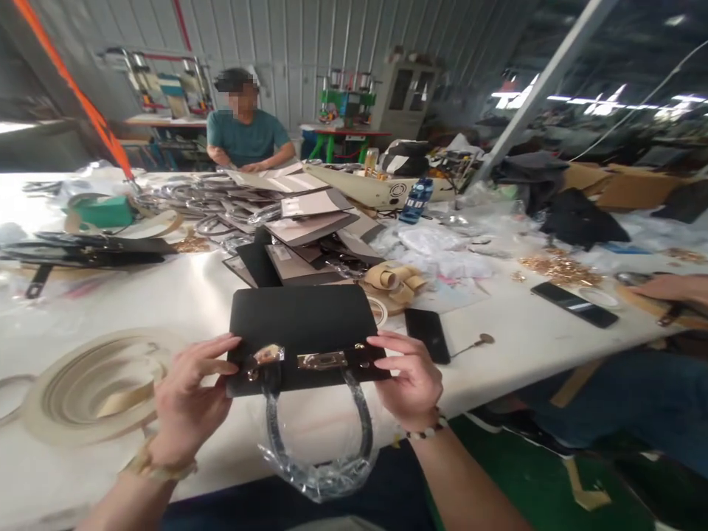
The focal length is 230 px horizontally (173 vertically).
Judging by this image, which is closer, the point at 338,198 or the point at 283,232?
the point at 283,232

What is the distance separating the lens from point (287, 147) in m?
1.555

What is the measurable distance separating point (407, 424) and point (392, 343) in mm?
116

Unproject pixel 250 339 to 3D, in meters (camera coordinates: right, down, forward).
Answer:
(-0.121, 0.115, 0.258)

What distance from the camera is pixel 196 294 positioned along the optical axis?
0.486 meters

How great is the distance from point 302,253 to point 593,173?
118.7cm

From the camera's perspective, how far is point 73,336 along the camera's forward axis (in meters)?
0.356

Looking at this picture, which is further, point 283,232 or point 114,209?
point 114,209

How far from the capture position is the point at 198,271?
21.59 inches

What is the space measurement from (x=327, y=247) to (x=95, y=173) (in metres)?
0.976

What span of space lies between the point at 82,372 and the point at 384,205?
1.058 m

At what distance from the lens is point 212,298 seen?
48.1cm

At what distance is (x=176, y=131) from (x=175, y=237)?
11.146 ft

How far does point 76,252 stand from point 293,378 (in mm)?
644

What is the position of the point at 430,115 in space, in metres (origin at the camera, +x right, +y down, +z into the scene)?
(1.325, -3.573, 4.422)

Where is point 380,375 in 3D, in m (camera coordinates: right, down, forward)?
(0.029, 0.165, 0.270)

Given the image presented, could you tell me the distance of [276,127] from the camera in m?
1.402

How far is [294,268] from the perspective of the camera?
1.743ft

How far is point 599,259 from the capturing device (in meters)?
0.868

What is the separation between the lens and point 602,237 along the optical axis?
101.6 cm
